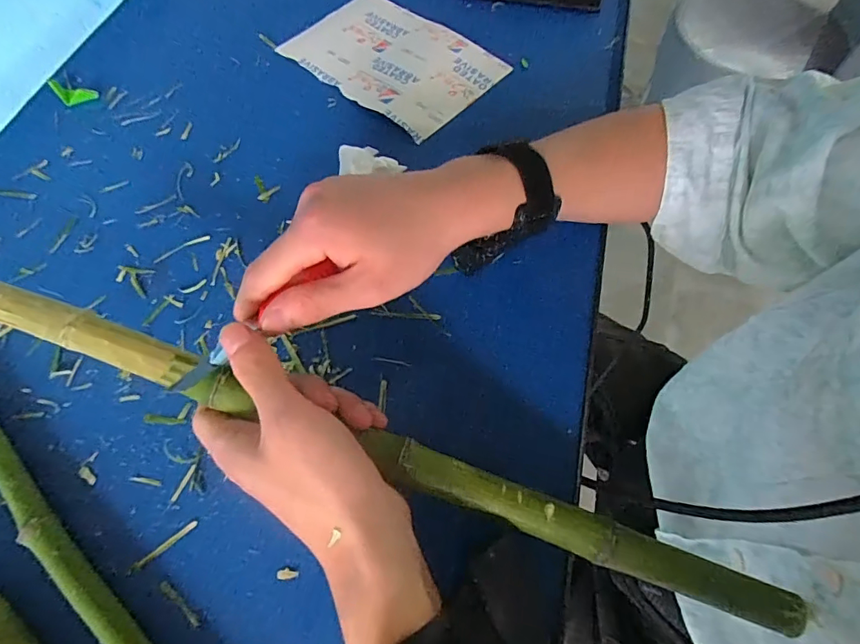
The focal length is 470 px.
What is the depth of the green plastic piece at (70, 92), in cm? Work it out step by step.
Edges: (47, 85), (99, 98)
Actual size ≈ 5.8 cm
Size in the image = √((99 − 47)² + (98 − 85)²) = 54 px
Distance from the camera = focal length × actual size / size in the image = 470 × 5.8 / 54 = 50.5 cm
